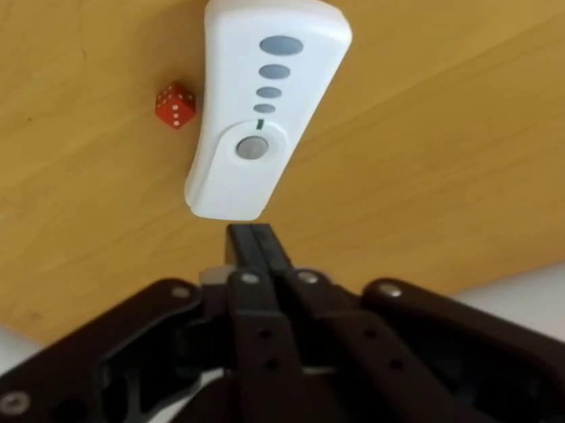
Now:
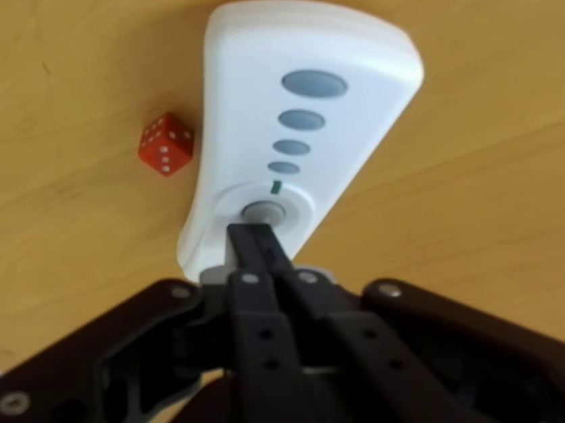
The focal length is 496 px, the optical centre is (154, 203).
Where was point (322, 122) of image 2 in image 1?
[288, 72]
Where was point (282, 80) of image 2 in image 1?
[260, 44]
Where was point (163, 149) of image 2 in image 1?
[174, 107]
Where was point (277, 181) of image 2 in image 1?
[260, 120]
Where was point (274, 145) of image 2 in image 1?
[257, 92]
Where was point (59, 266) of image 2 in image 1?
[84, 223]
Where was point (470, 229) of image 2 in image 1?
[404, 157]
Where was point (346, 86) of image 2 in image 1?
[302, 45]
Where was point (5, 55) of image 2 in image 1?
[53, 45]
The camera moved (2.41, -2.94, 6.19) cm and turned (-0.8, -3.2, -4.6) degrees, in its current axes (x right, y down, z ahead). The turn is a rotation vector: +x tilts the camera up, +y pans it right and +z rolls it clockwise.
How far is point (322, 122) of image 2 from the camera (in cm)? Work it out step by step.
Same point in image 1: (288, 72)
Lens distortion: small
Without the rotation = (288, 72) rotated by (0.8, 3.2, 4.6) degrees = (329, 75)
Parallax in y = 75 - 122 = -47 px
Pixels from centre = 75 - 203 = -128 px
Depth = (focal length * move down - pixels from centre * move ahead) / parallax = (496 * (-2.94) - (-128) * 6.19) / (-47) = (-1458.24 - (-792.32)) / (-47) = -665.92 / (-47) = 14.2 cm
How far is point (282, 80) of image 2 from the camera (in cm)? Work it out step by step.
Same point in image 1: (260, 44)
Lens distortion: small
Without the rotation = (260, 44) rotated by (0.8, 3.2, 4.6) degrees = (303, 44)
Parallax in y = 44 - 80 = -36 px
Pixels from centre = 44 - 203 = -159 px
Depth = (focal length * move down - pixels from centre * move ahead) / parallax = (496 * (-2.94) - (-159) * 6.19) / (-36) = (-1458.24 - (-984.21)) / (-36) = -474.03 / (-36) = 13.2 cm
